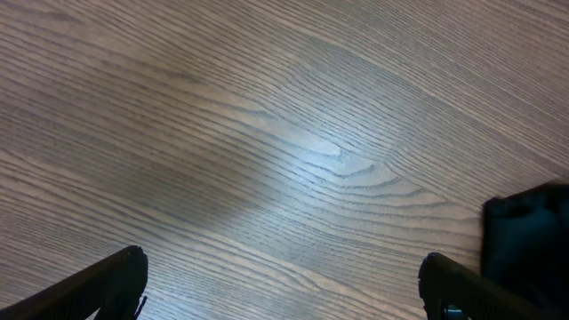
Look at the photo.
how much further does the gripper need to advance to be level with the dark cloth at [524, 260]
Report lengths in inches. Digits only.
6.6
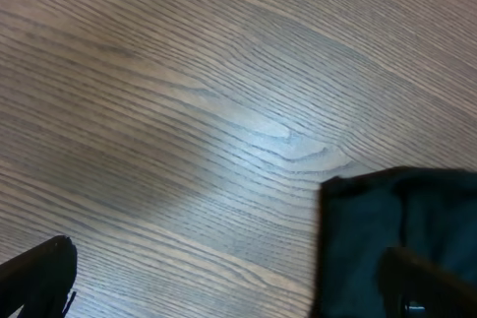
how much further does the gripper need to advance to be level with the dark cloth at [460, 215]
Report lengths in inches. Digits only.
7.0
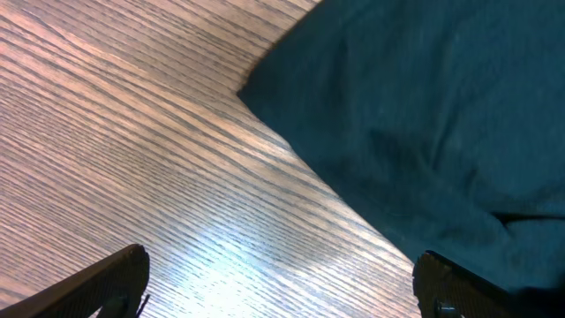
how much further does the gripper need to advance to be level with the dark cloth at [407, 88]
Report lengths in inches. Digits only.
3.7
